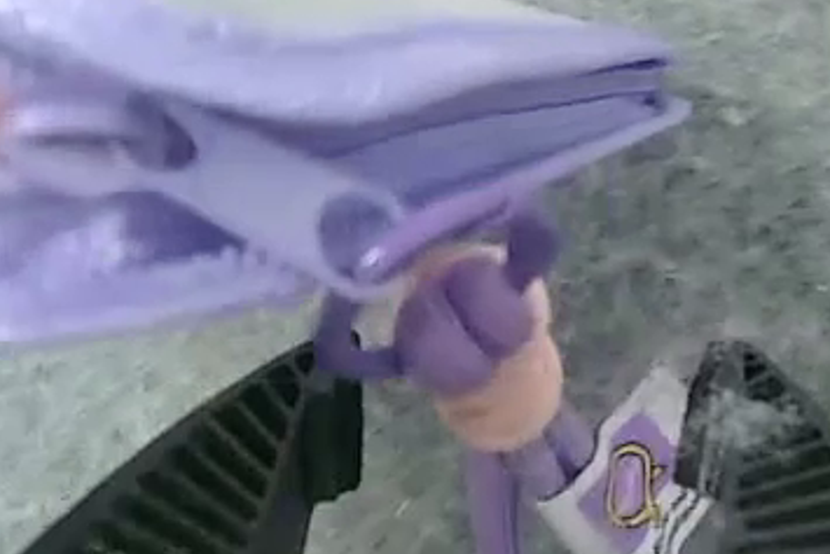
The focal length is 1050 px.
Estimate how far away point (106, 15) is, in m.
0.090
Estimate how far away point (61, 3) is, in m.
0.089
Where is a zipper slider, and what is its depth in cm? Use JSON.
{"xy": [298, 209], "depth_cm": 9.4}
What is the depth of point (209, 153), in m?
0.091
